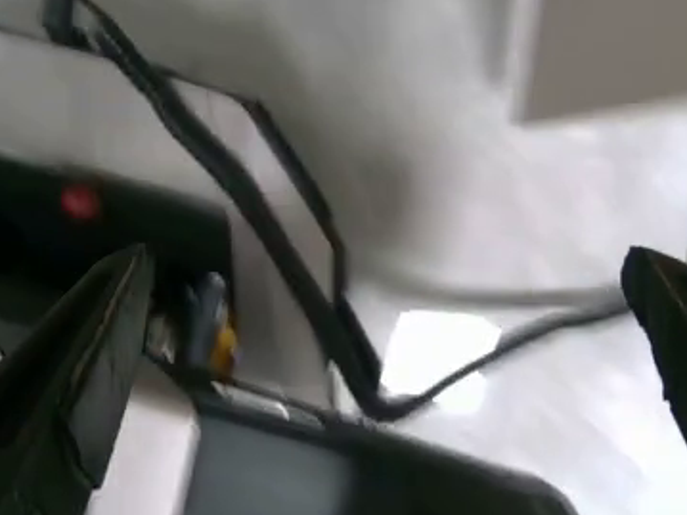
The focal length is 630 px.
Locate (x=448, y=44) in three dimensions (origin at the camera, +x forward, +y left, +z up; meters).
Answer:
(0.724, -0.121, 0.243)

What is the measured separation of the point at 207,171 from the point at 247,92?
10.38 inches

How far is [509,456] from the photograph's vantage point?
2.709ft

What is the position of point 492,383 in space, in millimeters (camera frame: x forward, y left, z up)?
(799, -192, -162)

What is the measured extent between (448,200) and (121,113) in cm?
39.6

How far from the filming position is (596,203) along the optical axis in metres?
0.744

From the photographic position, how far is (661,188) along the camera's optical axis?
73.7cm

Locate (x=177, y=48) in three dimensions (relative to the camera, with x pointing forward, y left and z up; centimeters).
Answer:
(74.1, 19.5, 24.4)

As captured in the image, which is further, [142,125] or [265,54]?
[265,54]

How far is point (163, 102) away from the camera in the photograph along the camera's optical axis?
49.4cm

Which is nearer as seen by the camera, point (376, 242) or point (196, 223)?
point (196, 223)

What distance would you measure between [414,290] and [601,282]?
0.228 meters

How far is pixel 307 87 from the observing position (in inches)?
29.15

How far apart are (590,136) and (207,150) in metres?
0.464

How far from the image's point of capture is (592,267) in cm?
75.9

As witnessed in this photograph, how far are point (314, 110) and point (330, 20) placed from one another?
102 millimetres

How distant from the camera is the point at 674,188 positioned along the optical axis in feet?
2.413

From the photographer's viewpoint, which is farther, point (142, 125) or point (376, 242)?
point (376, 242)

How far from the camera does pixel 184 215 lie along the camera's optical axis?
0.524 meters

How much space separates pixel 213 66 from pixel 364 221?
254mm

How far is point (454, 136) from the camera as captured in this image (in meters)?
0.742
